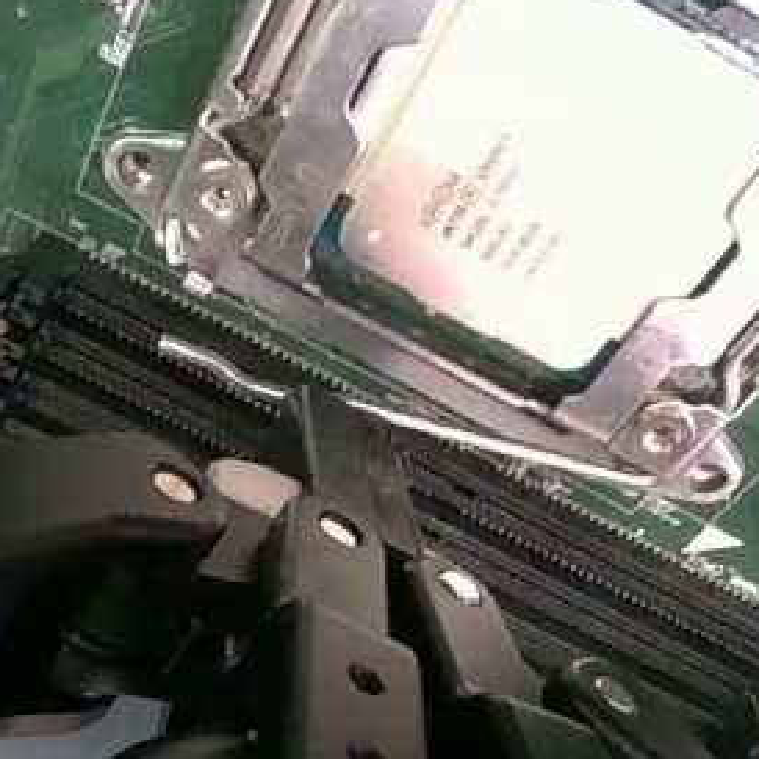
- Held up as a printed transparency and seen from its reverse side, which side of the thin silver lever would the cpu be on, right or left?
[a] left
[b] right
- a
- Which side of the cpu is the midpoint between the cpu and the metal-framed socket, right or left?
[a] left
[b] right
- a
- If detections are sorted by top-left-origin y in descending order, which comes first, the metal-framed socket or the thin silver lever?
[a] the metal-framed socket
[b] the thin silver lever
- b
